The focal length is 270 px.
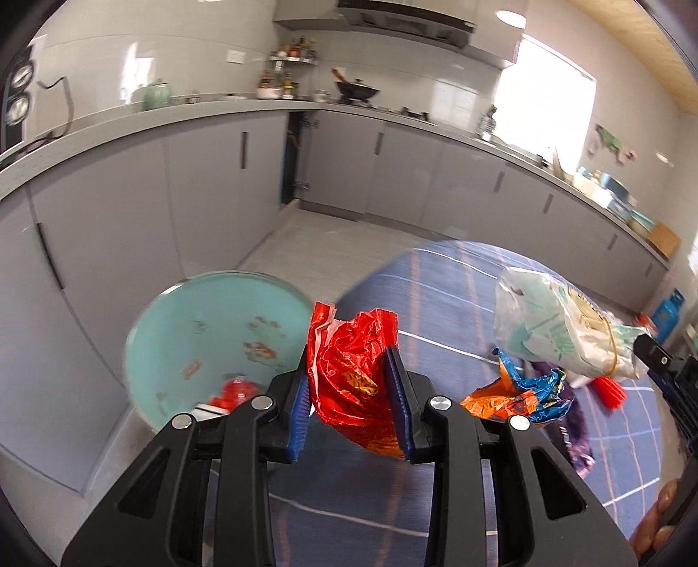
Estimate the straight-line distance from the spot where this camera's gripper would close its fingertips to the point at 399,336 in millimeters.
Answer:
138

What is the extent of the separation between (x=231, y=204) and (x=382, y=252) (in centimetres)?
95.6

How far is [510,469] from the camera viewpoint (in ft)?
0.162

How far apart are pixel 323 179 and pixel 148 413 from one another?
1767 millimetres

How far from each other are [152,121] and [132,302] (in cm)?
46.2

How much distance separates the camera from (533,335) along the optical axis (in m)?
0.135

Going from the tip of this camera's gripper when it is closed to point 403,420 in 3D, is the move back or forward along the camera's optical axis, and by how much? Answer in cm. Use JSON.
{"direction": "back", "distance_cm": 5.8}

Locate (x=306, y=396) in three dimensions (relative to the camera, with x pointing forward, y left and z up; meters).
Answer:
(0.091, 0.015, -0.040)

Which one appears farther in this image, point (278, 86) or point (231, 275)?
point (278, 86)

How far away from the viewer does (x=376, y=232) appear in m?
1.811

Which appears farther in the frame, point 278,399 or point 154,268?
point 154,268

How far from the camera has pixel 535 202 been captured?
147.2 cm

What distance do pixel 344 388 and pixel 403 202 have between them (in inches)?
69.70

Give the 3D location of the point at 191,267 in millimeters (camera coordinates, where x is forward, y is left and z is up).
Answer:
(805, 538, 66)

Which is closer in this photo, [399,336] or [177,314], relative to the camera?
[399,336]

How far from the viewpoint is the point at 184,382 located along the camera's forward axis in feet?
1.029

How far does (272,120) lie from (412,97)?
1338 mm

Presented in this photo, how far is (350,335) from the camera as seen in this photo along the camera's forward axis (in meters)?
0.110

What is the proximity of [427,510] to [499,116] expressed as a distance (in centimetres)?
245.4

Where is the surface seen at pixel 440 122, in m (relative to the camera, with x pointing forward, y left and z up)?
(1.782, -0.733, 1.320)

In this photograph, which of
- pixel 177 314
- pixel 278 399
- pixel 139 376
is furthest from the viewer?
pixel 177 314

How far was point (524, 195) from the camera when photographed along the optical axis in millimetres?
1468

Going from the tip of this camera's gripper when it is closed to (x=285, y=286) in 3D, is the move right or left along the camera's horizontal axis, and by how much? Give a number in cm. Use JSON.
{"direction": "left", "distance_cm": 7.6}

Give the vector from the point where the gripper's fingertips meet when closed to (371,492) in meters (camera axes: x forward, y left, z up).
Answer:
(0.018, -0.016, -0.110)

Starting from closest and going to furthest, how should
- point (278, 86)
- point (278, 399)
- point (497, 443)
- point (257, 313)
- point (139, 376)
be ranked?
point (497, 443), point (278, 399), point (139, 376), point (257, 313), point (278, 86)

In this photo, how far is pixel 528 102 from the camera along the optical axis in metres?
1.464

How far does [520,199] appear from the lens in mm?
1494
